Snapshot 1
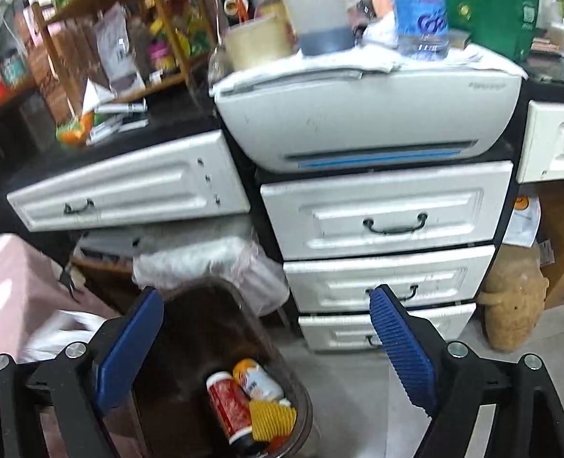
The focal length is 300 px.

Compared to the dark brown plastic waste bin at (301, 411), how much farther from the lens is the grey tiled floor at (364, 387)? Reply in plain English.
The front-to-back separation from the dark brown plastic waste bin at (301, 411) back to the grey tiled floor at (364, 387) is 45.0 centimetres.
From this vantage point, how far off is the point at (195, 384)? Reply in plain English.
The range from the camera to the point at (195, 384) is 53.3 centimetres.
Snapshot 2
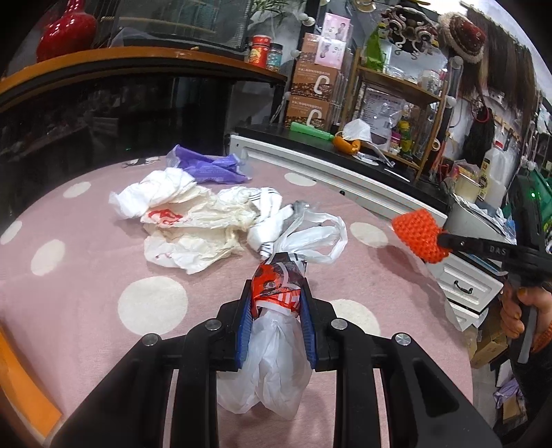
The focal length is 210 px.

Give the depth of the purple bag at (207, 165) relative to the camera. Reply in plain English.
The range from the camera to the purple bag at (207, 165) is 34.3 centimetres.
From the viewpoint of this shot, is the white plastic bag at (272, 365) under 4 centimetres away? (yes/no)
no
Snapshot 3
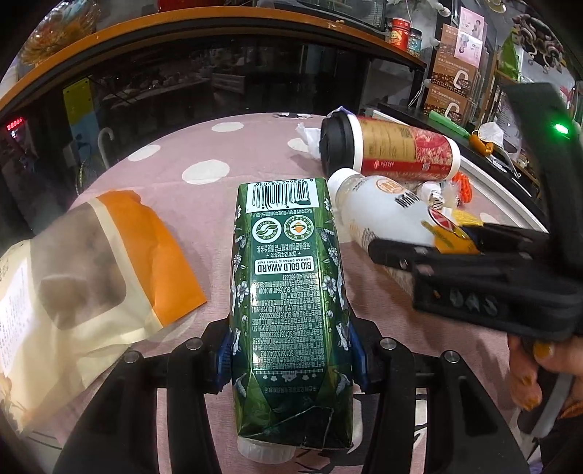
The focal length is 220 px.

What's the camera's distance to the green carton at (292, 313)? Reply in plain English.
The green carton at (292, 313) lies at roughly 8.4 centimetres from the camera.
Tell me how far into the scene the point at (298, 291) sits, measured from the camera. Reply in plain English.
The point at (298, 291) lies at roughly 8.8 centimetres from the camera.
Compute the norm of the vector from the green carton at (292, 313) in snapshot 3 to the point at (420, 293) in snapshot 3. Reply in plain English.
Measured point to point, the green carton at (292, 313) in snapshot 3 and the point at (420, 293) in snapshot 3 are 6.4 centimetres apart.
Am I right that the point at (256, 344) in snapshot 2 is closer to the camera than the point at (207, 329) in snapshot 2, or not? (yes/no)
no
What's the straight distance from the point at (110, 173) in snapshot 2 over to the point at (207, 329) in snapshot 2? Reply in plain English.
The direct distance between the point at (110, 173) in snapshot 2 and the point at (207, 329) in snapshot 2 works out to 46.6 centimetres.
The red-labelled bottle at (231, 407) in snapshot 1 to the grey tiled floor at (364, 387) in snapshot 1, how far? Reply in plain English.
The red-labelled bottle at (231, 407) in snapshot 1 and the grey tiled floor at (364, 387) in snapshot 1 are 40.6 centimetres apart.
